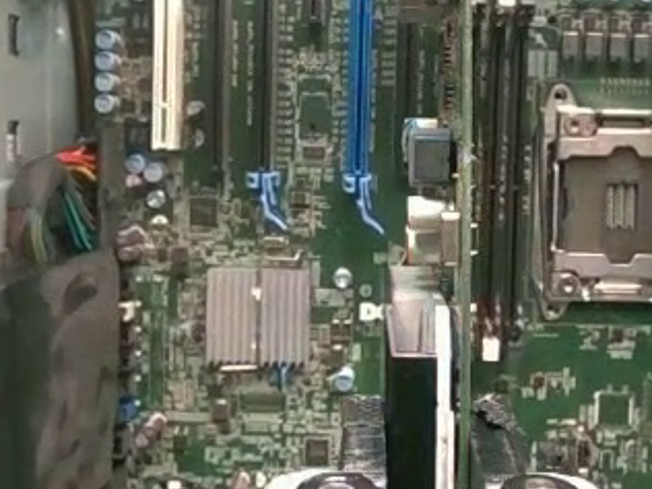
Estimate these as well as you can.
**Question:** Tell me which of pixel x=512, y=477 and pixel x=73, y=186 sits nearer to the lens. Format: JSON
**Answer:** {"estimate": "pixel x=512, y=477"}

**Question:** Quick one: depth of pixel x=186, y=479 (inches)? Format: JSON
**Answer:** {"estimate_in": 14.8}

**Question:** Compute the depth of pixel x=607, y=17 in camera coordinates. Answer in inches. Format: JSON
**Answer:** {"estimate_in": 13.3}

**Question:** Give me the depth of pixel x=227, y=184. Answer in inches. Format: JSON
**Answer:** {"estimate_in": 14.1}

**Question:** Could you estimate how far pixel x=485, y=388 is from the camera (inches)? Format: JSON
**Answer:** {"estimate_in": 14.3}

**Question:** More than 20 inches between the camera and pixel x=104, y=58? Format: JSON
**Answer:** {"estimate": false}

